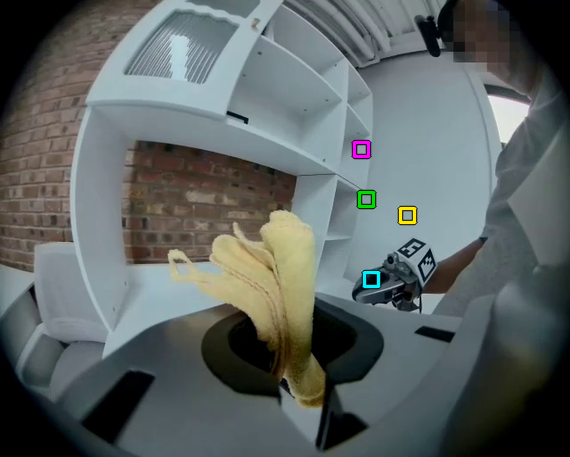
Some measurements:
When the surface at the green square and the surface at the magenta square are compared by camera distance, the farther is the surface at the green square.
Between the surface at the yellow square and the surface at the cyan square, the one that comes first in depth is the surface at the cyan square.
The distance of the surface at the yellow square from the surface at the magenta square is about 513 millimeters.
